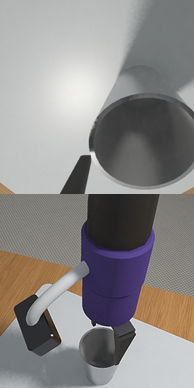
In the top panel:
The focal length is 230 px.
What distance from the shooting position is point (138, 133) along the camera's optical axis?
0.669 feet

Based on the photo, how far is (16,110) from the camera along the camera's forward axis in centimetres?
25.3

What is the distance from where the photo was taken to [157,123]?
0.206 m

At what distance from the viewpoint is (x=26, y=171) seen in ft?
0.935

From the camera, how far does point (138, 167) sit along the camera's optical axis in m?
0.171

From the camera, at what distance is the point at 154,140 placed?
0.191 metres

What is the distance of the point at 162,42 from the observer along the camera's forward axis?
0.674 ft

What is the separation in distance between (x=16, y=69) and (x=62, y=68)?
44 mm

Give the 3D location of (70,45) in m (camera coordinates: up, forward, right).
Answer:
(0.047, 0.218, -0.023)

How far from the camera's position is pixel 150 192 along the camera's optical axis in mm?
278

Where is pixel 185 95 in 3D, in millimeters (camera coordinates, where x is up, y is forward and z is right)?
(1, 223, 87)

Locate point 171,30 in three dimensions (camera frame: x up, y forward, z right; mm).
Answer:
(59, 200, 66)

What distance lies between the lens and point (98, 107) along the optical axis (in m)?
0.240
